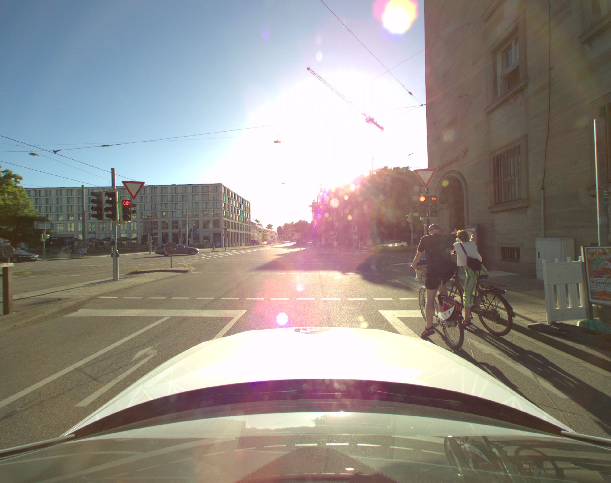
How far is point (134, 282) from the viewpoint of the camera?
8.68 meters

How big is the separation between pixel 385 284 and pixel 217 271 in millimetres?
8538

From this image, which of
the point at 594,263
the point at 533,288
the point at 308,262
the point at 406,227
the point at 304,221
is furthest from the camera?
the point at 304,221

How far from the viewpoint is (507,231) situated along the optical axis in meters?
8.73

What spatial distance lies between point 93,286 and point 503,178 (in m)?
15.7

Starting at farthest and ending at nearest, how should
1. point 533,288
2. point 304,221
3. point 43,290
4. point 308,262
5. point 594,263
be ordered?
1. point 304,221
2. point 308,262
3. point 43,290
4. point 533,288
5. point 594,263

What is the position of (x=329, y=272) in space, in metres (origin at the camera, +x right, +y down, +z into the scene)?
(1.02, 1.60, 11.59)

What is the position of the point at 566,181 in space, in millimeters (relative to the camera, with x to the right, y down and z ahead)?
(7466, -1678, 6640)

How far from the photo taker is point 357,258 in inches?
764

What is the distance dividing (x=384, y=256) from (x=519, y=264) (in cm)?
1237

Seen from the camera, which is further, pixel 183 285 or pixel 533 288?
pixel 183 285

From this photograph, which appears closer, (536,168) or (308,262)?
(536,168)

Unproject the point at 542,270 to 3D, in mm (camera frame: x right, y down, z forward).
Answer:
(3735, 482, 3665)

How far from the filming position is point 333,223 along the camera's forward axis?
156ft

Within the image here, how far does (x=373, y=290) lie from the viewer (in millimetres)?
7264

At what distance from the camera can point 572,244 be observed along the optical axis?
6523 millimetres

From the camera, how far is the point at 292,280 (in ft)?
30.0

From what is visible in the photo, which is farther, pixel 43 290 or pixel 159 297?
pixel 43 290

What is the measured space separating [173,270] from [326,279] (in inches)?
311

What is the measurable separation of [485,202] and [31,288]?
59.4ft

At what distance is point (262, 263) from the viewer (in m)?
15.9

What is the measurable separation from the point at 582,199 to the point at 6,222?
6257 centimetres

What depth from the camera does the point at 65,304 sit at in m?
5.59
